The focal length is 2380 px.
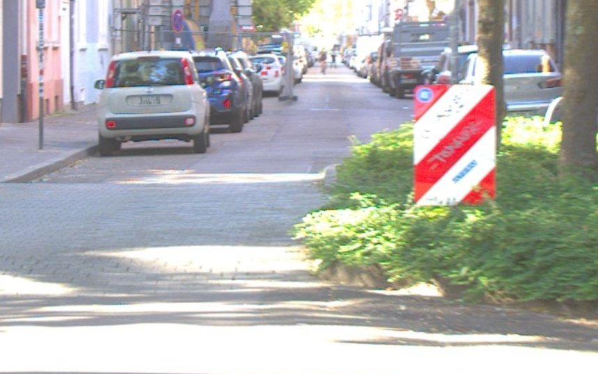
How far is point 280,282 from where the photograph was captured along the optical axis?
50.7ft

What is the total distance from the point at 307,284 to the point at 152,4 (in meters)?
57.7

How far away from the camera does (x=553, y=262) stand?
14.0 metres

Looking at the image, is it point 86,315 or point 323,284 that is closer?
point 86,315

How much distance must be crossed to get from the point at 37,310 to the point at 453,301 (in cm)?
255

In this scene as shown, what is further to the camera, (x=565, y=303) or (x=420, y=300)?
(x=420, y=300)

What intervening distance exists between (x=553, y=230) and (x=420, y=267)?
841mm

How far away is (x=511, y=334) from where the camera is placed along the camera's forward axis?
13.2 metres

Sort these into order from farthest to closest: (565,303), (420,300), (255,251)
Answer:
1. (255,251)
2. (420,300)
3. (565,303)

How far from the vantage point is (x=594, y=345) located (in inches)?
504

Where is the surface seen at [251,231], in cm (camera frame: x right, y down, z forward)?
(-37, 34, 1883)

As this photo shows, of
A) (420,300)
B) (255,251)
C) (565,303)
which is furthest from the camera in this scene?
(255,251)

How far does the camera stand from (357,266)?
15.0m

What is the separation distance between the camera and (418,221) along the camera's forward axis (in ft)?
50.7

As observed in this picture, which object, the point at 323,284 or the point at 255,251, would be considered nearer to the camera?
the point at 323,284

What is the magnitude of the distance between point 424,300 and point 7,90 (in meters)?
28.1

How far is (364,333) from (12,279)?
3617 millimetres

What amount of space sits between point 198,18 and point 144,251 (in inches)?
1669

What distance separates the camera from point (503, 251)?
1449cm

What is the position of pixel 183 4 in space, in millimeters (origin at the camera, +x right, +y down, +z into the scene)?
(-3367, -5268, 68982)

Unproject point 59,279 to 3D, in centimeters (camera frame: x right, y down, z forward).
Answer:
(-159, 61, 1580)

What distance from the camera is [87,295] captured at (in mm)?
15337

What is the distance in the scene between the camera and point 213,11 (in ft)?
226
